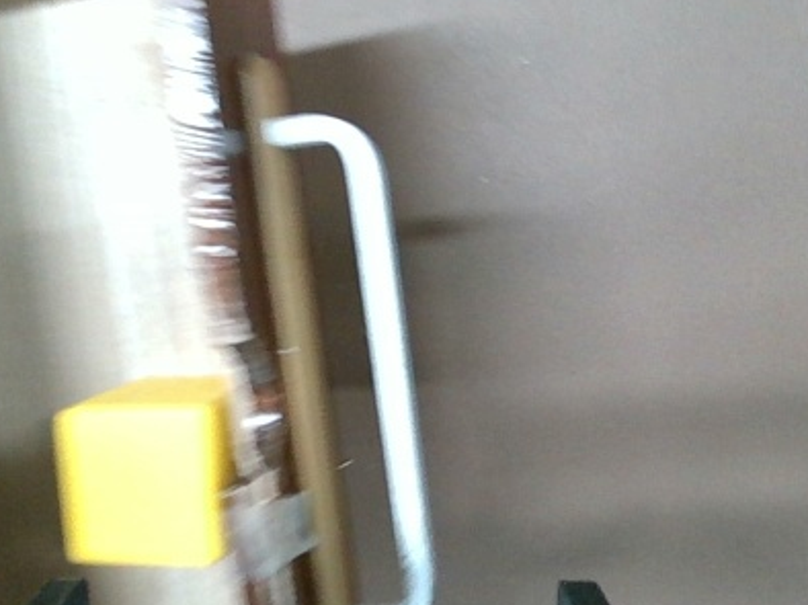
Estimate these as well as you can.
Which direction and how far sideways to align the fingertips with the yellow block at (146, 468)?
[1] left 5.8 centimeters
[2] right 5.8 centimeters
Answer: [1]
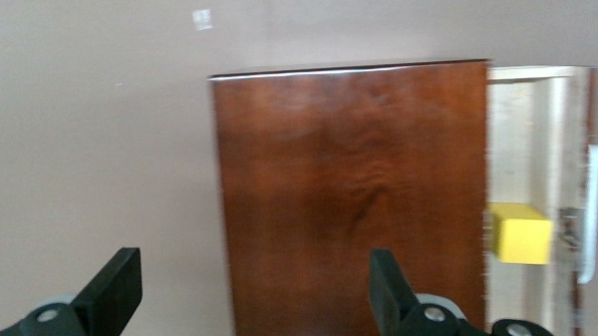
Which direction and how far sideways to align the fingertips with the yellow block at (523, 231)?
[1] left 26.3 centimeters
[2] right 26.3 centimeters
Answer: [2]
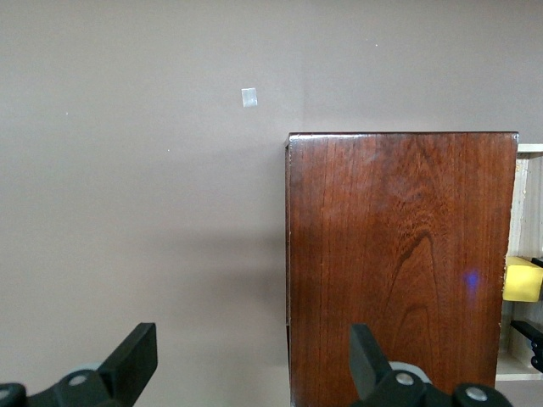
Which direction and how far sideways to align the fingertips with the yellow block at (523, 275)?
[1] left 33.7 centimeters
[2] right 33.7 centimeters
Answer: [2]
